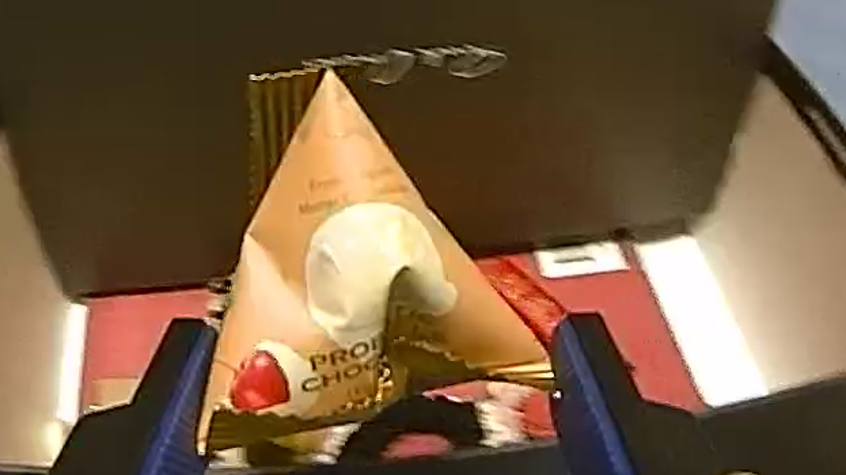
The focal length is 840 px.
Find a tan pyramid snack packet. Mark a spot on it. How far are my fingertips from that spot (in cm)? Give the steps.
Where the fingertips would meet: at (384, 335), depth ≈ 13.1 cm
Tan pyramid snack packet: at (353, 297), depth ≈ 10.7 cm
Forward = object depth - fingertip depth = 10.7 - 13.1 = -2.4 cm
Right of the fingertips ≈ -0.4 cm
Down from the fingertips ≈ -1.1 cm
Total distance = √(forward² + right² + down²) = √((-2.4)² + (-0.4)² + (-1.1)²) = 2.7 cm
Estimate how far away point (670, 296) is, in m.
0.365
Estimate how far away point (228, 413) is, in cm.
10.4
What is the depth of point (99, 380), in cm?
31.7
